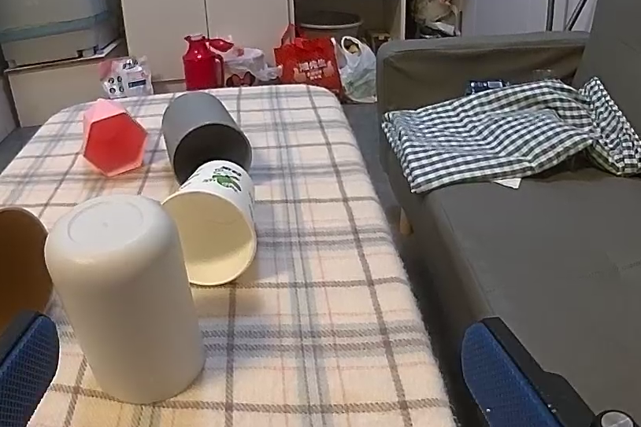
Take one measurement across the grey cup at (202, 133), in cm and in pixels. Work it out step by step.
True span ≈ 6.7 cm
Endpoints: (164, 142), (238, 126)
Span in the image = √((238 − 164)² + (142 − 126)²) = 76 px
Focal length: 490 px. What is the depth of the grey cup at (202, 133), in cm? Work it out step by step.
Distance = focal length × true span / span in the image = 490 × 6.7 / 76 = 43.2 cm
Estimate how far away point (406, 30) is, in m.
2.149
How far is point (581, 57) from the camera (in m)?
1.007
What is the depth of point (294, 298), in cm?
31.9
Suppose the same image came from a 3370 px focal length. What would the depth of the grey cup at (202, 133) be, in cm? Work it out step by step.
Distance = focal length × true span / span in the image = 3370 × 6.7 / 76 = 297.1 cm
